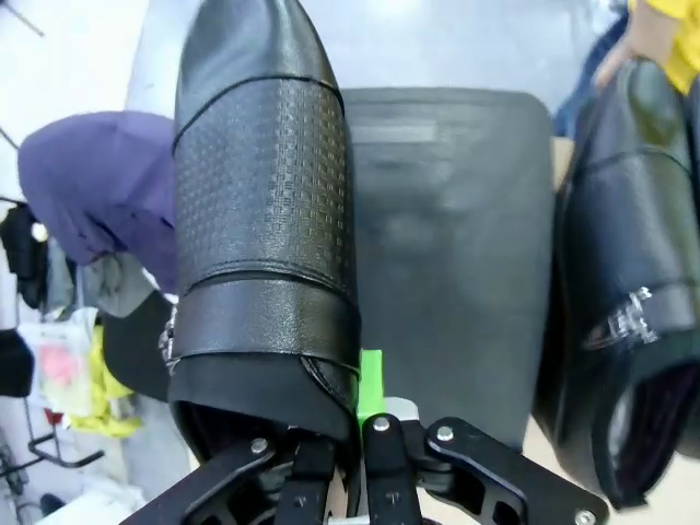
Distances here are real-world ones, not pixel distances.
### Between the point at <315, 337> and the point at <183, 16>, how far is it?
187.0 centimeters

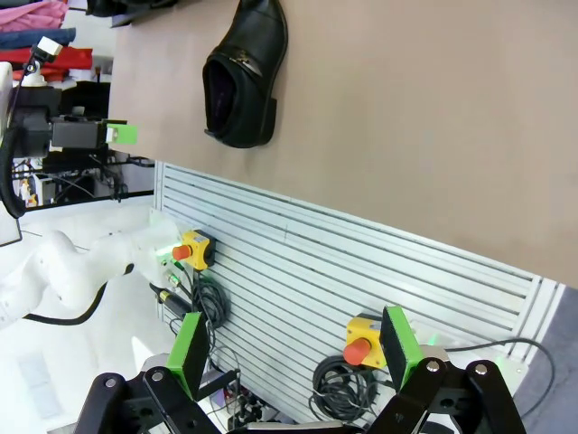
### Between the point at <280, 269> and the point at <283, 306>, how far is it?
8.6 centimeters

